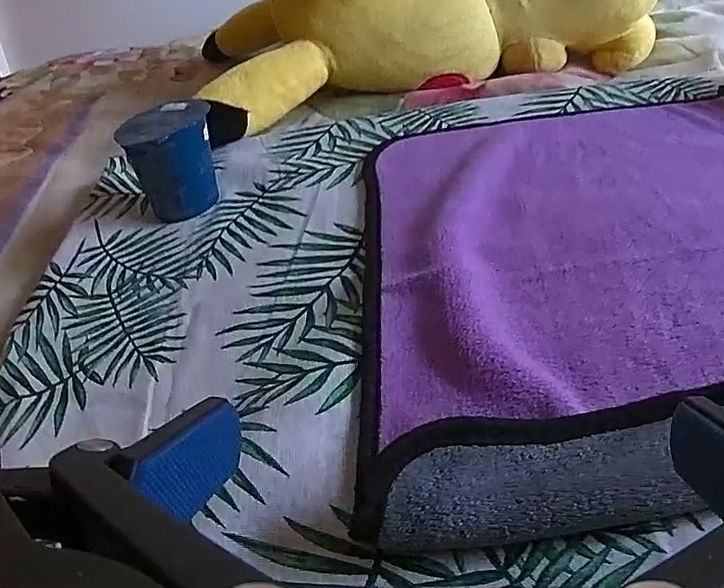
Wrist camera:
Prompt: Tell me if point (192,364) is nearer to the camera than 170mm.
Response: no

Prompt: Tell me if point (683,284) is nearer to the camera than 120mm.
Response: no

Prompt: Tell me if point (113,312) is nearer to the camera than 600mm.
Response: yes

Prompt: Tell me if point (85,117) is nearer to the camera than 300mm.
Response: no

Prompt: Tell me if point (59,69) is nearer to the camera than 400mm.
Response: no

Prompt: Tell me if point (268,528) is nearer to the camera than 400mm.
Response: yes

